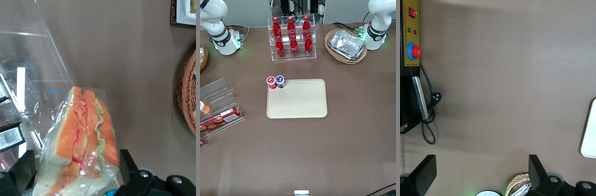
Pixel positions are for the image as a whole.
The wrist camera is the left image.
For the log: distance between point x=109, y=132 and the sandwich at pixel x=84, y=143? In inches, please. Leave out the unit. 1.2
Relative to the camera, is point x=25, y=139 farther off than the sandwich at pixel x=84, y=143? yes
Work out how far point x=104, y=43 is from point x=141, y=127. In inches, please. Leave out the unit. 8.5
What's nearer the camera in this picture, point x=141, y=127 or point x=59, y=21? point x=59, y=21
